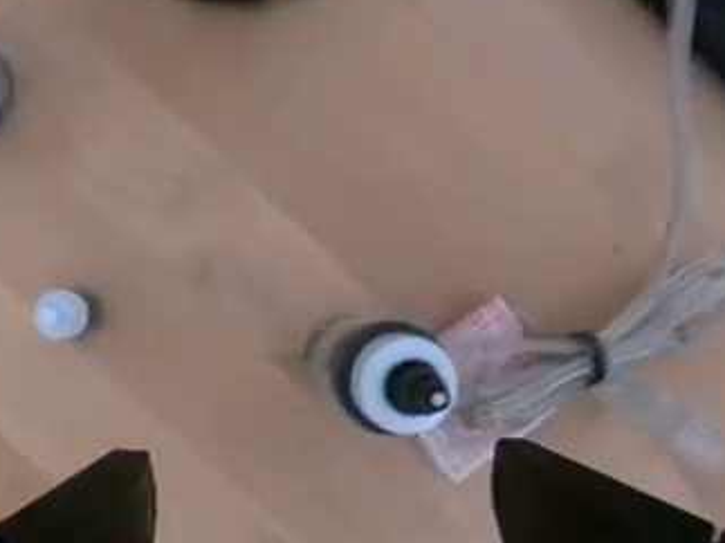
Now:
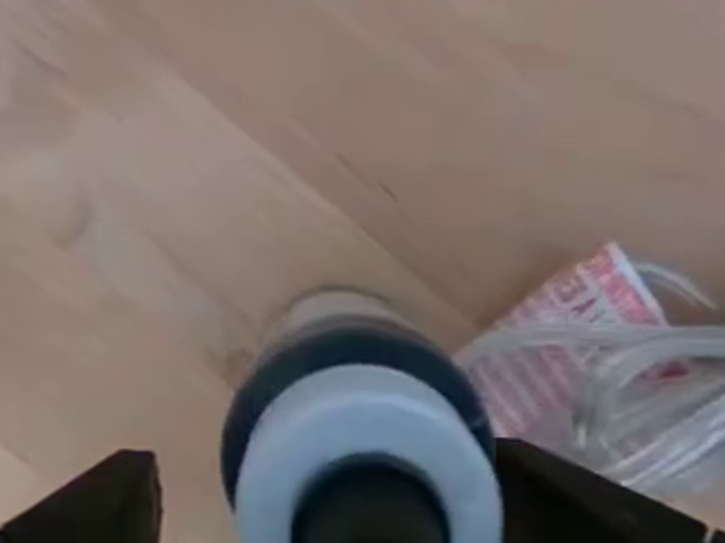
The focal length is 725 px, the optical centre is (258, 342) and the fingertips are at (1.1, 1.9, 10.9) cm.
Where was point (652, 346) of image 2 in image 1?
[517, 349]
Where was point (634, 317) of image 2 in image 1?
[508, 333]
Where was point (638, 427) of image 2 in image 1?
[510, 387]
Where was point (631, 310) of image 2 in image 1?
[507, 329]
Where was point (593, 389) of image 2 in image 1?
[488, 368]
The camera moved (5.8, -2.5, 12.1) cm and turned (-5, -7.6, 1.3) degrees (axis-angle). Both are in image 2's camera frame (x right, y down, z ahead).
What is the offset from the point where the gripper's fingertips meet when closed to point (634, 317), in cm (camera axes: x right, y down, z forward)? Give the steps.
Same point in image 1: (508, 333)
Lens distortion: small
Without the rotation = (508, 333) rotated by (5, 7.6, -1.3) degrees = (622, 260)
Disparity in y = 260 − 317 = -57 px
Pixels from centre = 260 − 342 = -82 px
Depth = (focal length × move down − pixels from centre × move ahead) ÷ disparity = (725 × (-2.5) − (-82) × 12.1) ÷ (-57) = (-1812.5 − (-992.2)) ÷ (-57) = -820.3 ÷ (-57) = 14.4 cm
Right of the camera = (x − centre x) × depth ÷ focal length = (634 − 258) × 14.4 ÷ 725 = 7.5 cm
Down from the camera = (y − centre y) × depth ÷ focal length = (317 − 342) × 14.4 ÷ 725 = -0.5 cm
Offset = (right, down, depth) − fingertips = (7.5, -0.5, 14.4) − (1.1, 1.9, 10.9) = (6.4, -2.4, 3.5) cm
Between the fingers? no
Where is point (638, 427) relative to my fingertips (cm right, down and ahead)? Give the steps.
Same point in image 1: (510, 387)
Lens distortion: small
Without the rotation = (510, 387) rotated by (5, 7.6, -1.3) degrees = (624, 317)
Disparity in y = 317 − 427 = -110 px
Pixels from centre = 317 − 342 = -25 px
Depth = (focal length × move down − pixels from centre × move ahead) ÷ disparity = (725 × (-2.5) − (-25) × 12.1) ÷ (-110) = (-1812.5 − (-302.5)) ÷ (-110) = -1510 ÷ (-110) = 13.7 cm
Right of the camera = (x − centre x) × depth ÷ focal length = (638 − 258) × 13.7 ÷ 725 = 7.2 cm
Down from the camera = (y − centre y) × depth ÷ focal length = (427 − 342) × 13.7 ÷ 725 = 1.6 cm
Offset = (right, down, depth) − fingertips = (7.2, 1.6, 13.7) − (1.1, 1.9, 10.9) = (6.1, -0.3, 2.8) cm
Between the fingers? no
